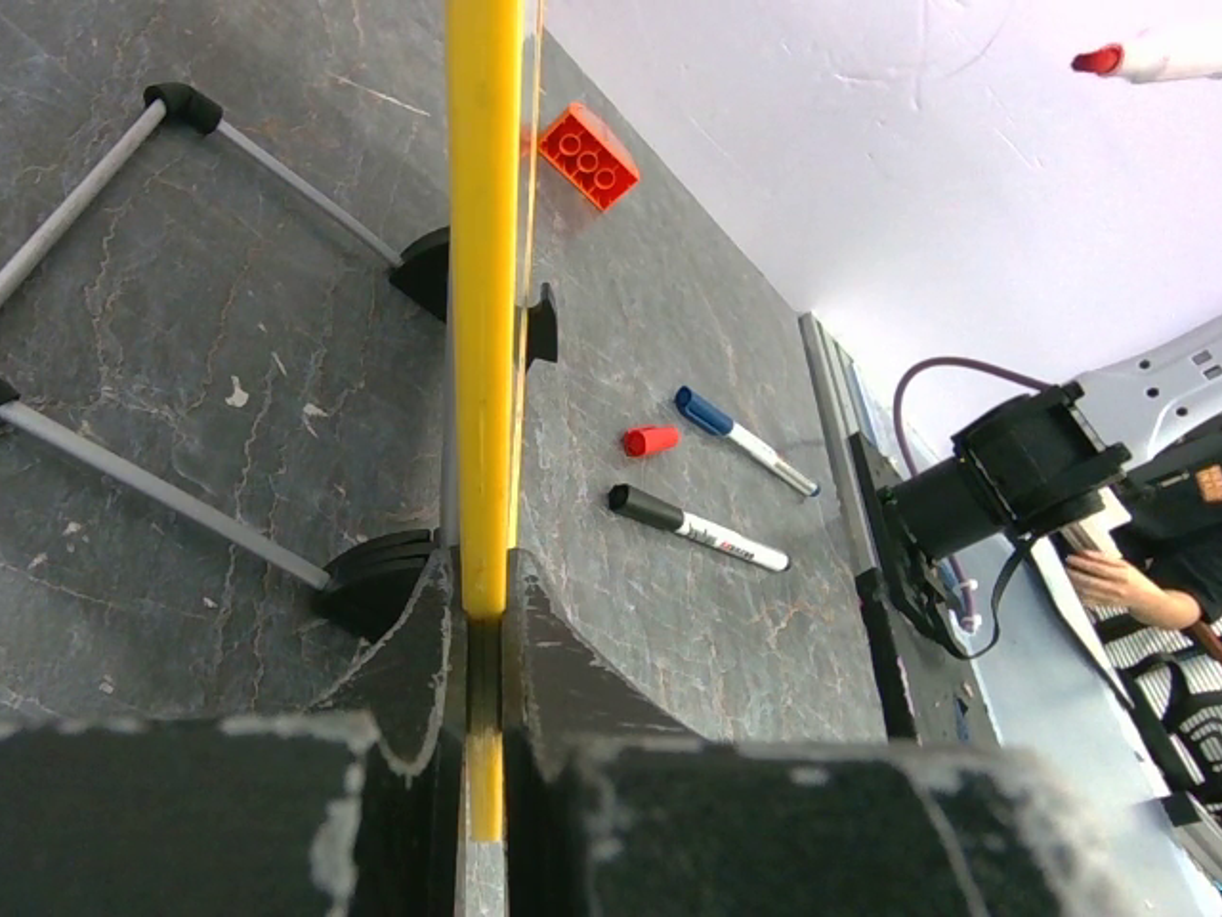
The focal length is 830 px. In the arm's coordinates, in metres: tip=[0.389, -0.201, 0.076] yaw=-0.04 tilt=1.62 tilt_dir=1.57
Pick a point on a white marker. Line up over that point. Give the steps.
White marker: at (631, 501)
Where the gripper would land: (297, 706)
Gap right in the picture ≈ 0.130 m
Gap up in the picture ≈ 0.132 m
Picture right, in the arm's axes = (cos(yaw), sin(yaw)) = (cos(-0.04), sin(-0.04)) = (0.999, -0.040)
Picture up, in the arm's axes = (-sin(yaw), cos(yaw)) = (0.040, 0.999)
Move = gap right × picture right + gap up × picture up = 0.130 × (0.999, -0.040) + 0.132 × (0.040, 0.999) = (0.135, 0.127) m
Goal = tip + move = (0.389, -0.201) + (0.135, 0.127) = (0.524, -0.074) m
Length of the move = √(0.135² + 0.127²) = 0.185 m
Lined up before moving (within 0.02 m)? 0.185 ≥ 0.02, so no
